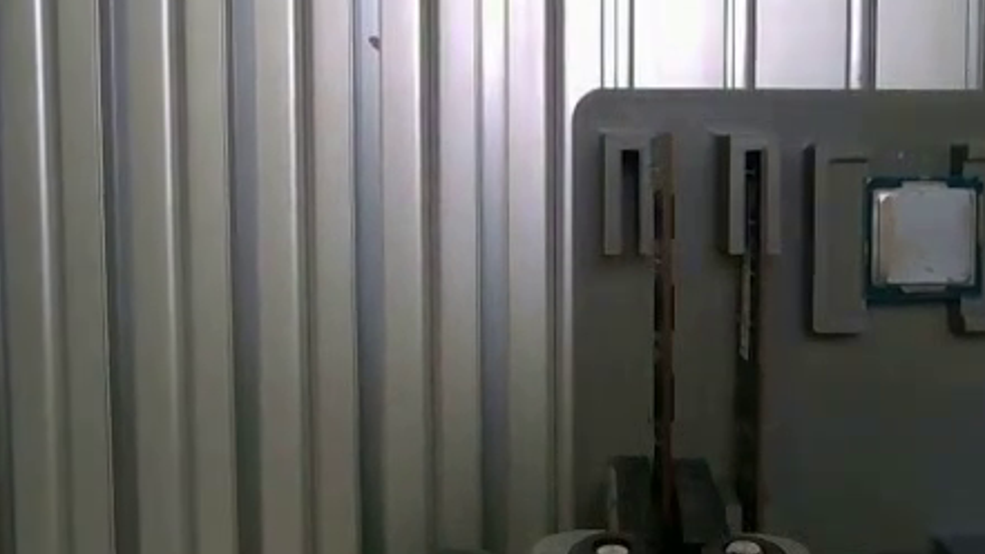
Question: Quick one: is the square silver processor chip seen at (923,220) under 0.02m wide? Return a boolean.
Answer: false

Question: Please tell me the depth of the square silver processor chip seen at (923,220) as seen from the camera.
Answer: 26.9cm

